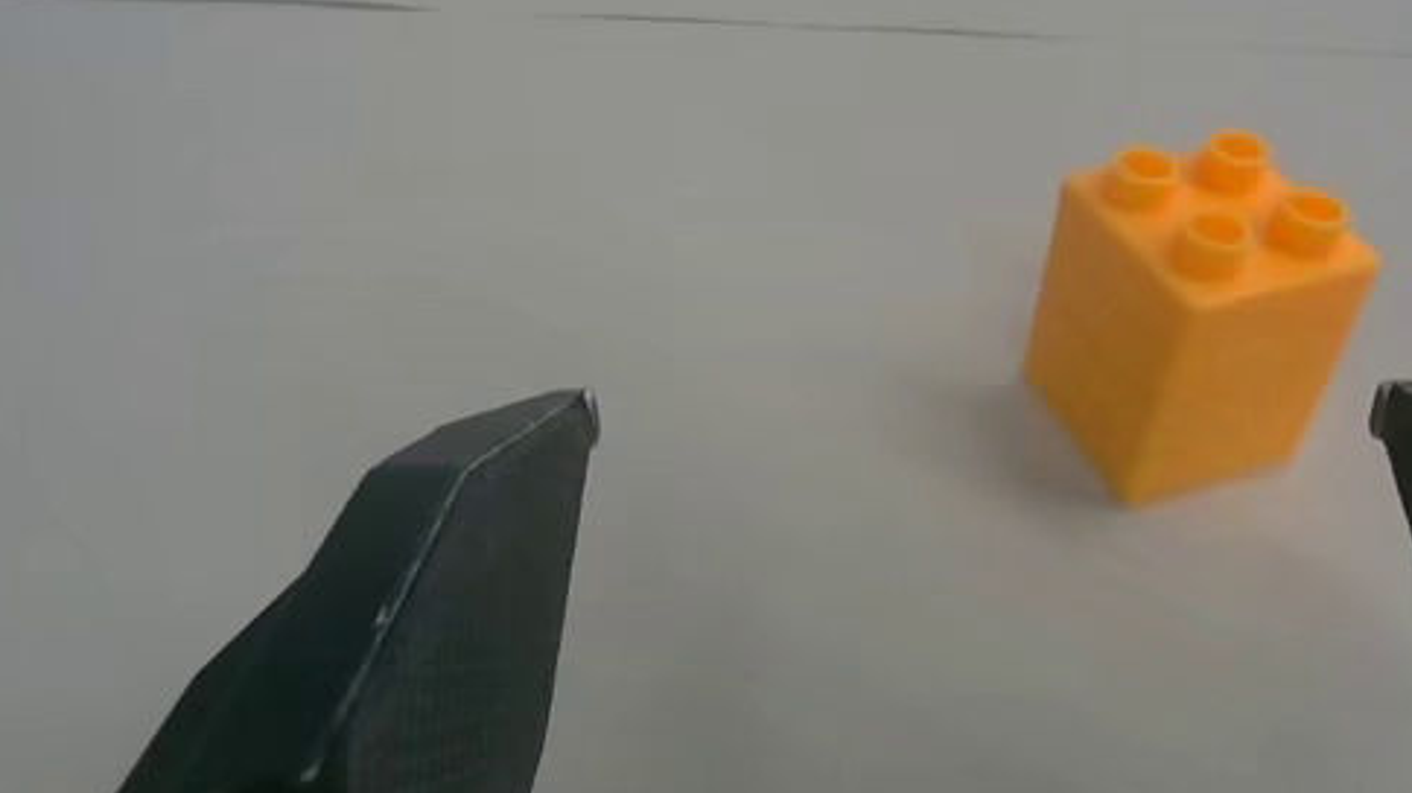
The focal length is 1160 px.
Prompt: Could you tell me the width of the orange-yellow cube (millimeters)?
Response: 40 mm

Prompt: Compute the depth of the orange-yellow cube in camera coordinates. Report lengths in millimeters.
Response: 136 mm

